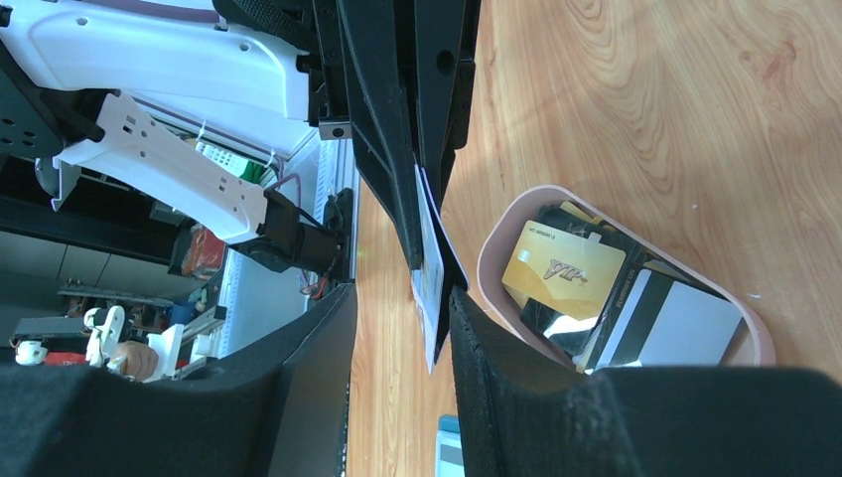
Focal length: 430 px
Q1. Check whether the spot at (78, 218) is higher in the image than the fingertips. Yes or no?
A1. yes

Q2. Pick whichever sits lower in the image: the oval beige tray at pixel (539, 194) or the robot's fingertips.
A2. the robot's fingertips

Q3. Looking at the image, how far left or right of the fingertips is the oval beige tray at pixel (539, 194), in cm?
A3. 9.8 centimeters to the right

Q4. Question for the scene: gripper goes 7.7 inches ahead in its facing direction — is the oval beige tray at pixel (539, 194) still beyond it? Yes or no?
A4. no

